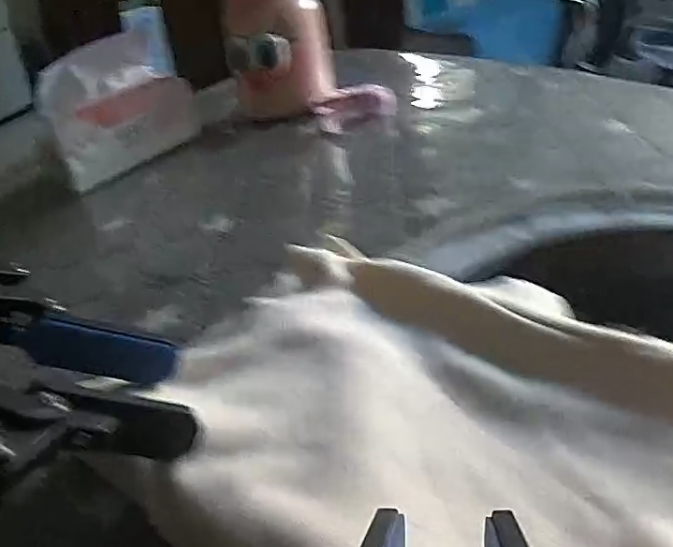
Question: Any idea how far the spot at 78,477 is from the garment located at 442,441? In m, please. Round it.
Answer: 0.15 m

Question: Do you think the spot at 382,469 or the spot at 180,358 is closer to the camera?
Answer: the spot at 382,469

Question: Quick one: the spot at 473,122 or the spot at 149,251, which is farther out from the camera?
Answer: the spot at 473,122

